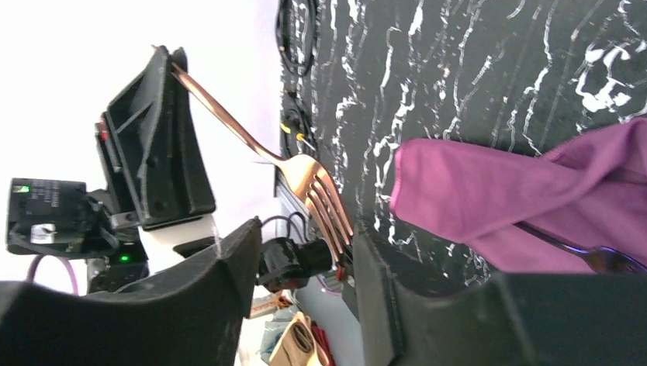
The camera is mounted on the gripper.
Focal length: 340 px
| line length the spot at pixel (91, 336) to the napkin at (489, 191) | 286 millimeters |
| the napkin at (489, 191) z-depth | 276 millimeters |
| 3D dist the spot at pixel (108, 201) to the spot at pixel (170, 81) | 137 millimeters |
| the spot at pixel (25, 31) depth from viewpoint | 502 millimeters |
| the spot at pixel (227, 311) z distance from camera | 94 millimeters |
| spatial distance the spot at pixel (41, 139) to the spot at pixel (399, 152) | 606 millimeters |
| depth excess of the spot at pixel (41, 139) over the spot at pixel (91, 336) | 529 millimeters |
